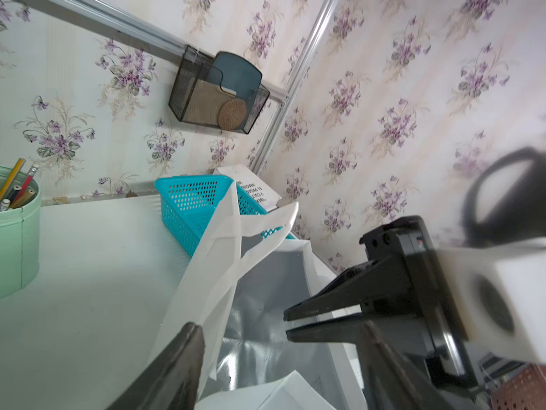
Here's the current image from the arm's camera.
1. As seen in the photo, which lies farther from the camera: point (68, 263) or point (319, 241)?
point (319, 241)
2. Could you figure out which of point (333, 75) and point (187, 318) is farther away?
point (333, 75)
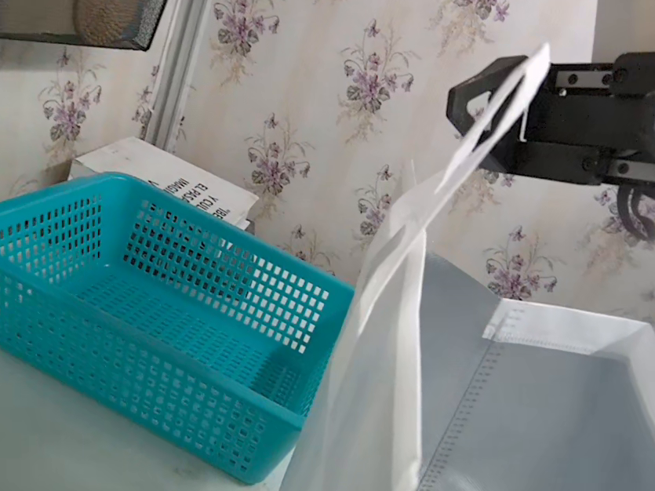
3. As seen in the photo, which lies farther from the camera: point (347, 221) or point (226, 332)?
point (347, 221)
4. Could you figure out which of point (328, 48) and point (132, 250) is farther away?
point (328, 48)
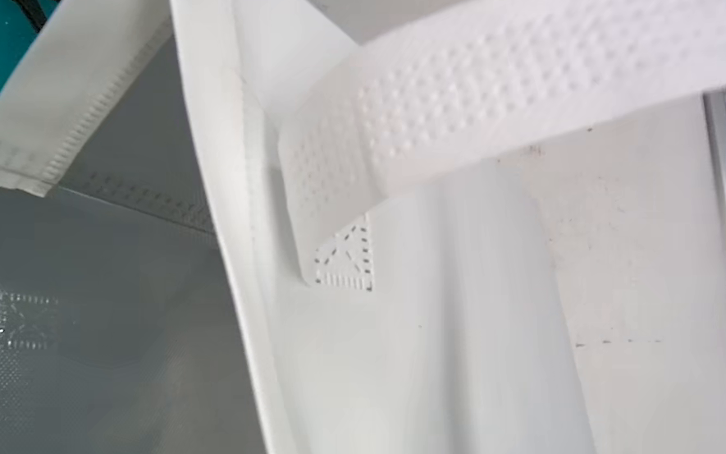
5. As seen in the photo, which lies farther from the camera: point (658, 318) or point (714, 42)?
point (658, 318)
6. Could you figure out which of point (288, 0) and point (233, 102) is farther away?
point (288, 0)
